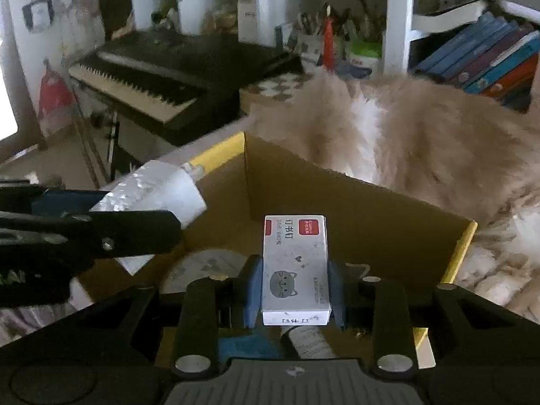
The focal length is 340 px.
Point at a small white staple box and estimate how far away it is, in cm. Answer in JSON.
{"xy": [295, 240], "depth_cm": 12.9}
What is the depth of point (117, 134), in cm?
133.3
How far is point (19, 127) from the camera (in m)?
1.949
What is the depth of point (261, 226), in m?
0.400
